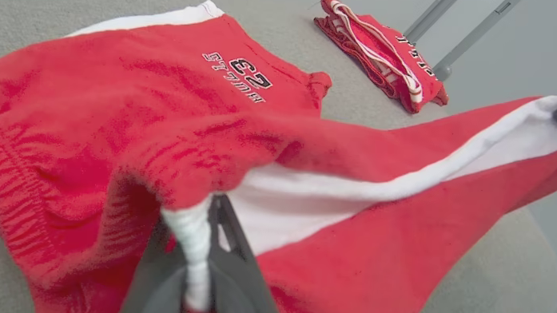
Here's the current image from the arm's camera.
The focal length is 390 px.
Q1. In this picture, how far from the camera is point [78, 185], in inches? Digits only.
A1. 6.3

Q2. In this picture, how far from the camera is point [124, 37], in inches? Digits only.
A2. 10.3

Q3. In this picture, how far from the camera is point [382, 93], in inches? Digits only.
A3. 19.5

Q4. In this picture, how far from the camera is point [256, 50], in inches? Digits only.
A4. 14.5

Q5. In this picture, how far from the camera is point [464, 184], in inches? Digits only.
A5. 8.8

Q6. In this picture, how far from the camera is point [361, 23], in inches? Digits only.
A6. 21.6

